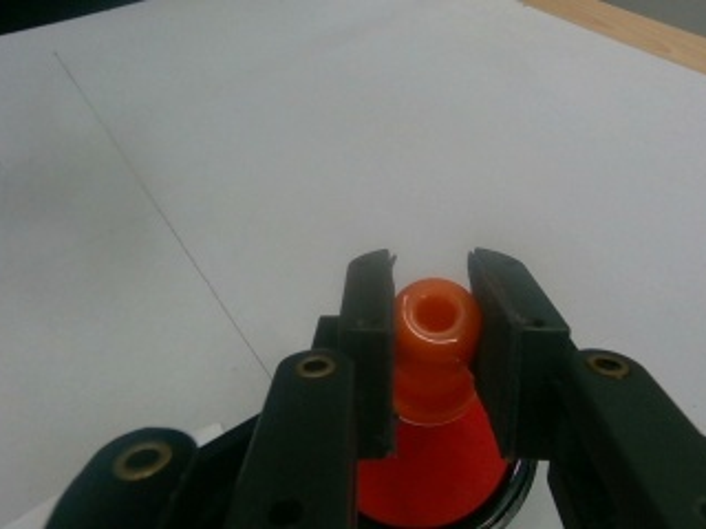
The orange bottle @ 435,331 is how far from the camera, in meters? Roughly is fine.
Close to 0.09 meters.
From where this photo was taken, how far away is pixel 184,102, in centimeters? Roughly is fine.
About 28 centimeters.
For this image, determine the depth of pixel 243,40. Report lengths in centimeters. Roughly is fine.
About 32 centimeters.
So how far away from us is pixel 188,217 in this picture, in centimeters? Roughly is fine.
21 centimeters, roughly.
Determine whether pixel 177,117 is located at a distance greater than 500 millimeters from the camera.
No.
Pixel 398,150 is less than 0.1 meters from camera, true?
No.
